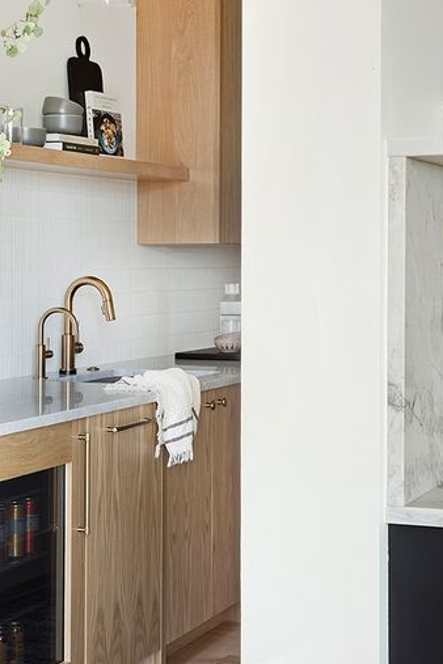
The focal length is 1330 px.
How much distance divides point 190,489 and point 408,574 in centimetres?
207

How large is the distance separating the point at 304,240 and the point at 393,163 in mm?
188

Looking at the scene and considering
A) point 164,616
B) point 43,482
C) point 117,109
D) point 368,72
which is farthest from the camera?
point 117,109

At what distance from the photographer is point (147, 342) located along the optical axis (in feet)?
16.4

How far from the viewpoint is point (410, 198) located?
7.03ft

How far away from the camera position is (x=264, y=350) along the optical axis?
2193 millimetres

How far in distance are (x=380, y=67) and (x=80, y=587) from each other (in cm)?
188

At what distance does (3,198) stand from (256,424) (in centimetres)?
204

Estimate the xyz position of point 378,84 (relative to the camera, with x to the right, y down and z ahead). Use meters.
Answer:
(0.25, -0.39, 2.09)

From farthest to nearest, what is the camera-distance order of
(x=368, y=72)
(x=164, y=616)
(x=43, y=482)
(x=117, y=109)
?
1. (x=117, y=109)
2. (x=164, y=616)
3. (x=43, y=482)
4. (x=368, y=72)

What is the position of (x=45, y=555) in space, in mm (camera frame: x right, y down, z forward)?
(-443, 563, 3354)

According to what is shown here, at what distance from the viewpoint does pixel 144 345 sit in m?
4.97

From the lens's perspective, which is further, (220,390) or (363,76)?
(220,390)

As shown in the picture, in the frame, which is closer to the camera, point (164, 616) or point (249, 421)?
point (249, 421)

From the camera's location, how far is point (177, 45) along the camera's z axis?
4804mm

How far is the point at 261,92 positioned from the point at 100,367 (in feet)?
8.25

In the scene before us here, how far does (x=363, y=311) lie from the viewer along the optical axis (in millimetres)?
2118

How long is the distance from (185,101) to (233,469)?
134cm

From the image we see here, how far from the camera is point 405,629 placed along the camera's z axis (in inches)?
84.8

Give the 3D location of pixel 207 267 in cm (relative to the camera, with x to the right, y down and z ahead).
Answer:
(-6, -26, 549)

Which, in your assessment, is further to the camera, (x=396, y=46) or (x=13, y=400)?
(x=13, y=400)

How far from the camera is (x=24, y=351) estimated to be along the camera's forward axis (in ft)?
13.7

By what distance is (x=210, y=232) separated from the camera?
15.7 feet
